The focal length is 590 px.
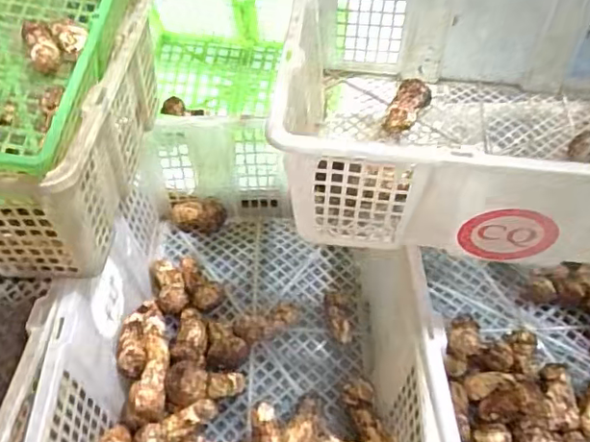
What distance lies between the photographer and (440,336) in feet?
1.761

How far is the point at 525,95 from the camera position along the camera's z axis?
0.751m

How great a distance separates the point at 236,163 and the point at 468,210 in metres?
0.391

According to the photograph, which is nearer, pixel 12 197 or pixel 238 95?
pixel 12 197

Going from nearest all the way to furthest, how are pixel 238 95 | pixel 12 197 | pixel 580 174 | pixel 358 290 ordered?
pixel 580 174, pixel 12 197, pixel 358 290, pixel 238 95

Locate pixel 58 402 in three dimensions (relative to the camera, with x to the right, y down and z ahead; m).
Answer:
(-0.218, 0.167, 0.540)

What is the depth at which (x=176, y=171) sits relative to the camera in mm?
831

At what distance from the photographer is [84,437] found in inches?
22.86

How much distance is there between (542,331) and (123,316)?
1.677 ft

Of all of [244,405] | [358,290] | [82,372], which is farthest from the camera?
[358,290]

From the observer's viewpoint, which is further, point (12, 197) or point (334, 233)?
point (334, 233)

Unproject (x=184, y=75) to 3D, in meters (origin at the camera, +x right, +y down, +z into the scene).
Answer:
(-0.178, -0.234, 0.943)

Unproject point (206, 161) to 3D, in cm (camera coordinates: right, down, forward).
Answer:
(-12.4, -8.3, 82.3)

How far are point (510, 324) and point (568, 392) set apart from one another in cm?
10.7

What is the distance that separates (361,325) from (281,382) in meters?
0.134

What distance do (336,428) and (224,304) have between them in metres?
0.210

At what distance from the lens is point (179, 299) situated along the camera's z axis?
29.19 inches

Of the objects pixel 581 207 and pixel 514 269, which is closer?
pixel 581 207

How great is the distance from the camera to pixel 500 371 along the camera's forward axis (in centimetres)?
66.4

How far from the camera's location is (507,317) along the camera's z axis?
0.737m

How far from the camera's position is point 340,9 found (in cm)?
73.1

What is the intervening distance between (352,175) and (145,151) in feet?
1.236

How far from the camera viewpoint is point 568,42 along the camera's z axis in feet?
2.398
